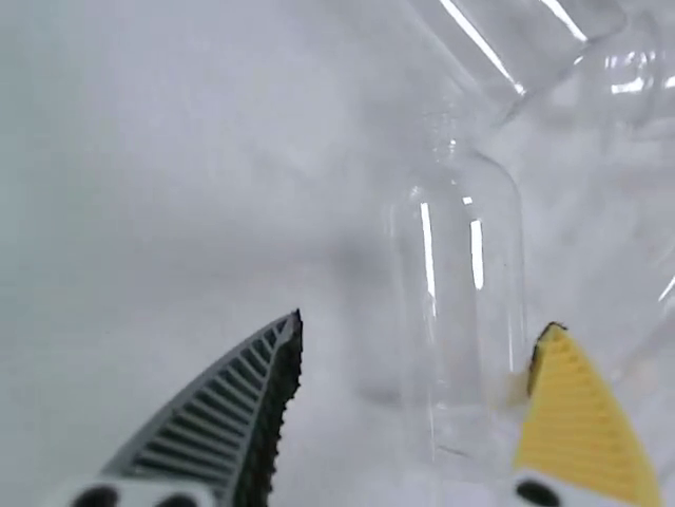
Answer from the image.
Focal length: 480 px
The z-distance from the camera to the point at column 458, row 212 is 6.5 inches.
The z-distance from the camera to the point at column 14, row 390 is 7.9 inches.
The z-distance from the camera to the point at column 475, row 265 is 6.6 inches.
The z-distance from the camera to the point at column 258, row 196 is 6.8 inches.
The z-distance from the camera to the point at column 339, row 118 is 6.5 inches.
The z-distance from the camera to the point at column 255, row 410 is 3.8 inches.
